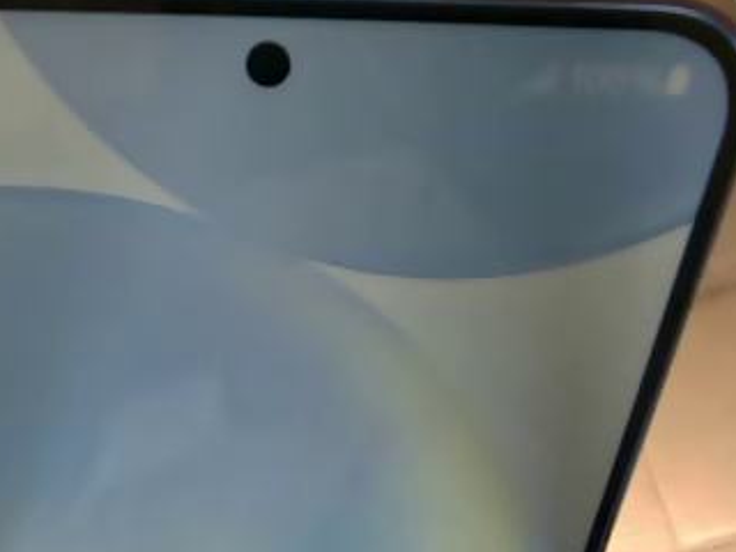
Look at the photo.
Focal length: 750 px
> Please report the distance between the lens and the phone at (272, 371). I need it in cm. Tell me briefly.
The estimated depth of the phone at (272, 371) from the camera is 6.8 cm.
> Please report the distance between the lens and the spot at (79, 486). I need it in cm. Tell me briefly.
The estimated depth of the spot at (79, 486) from the camera is 7.2 cm.
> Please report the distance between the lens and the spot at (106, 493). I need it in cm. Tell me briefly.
The estimated depth of the spot at (106, 493) from the camera is 7.2 cm.
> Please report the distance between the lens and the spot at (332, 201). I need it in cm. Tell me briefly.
The estimated depth of the spot at (332, 201) from the camera is 6.3 cm.
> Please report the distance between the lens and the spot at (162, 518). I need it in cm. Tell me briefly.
The estimated depth of the spot at (162, 518) from the camera is 7.4 cm.
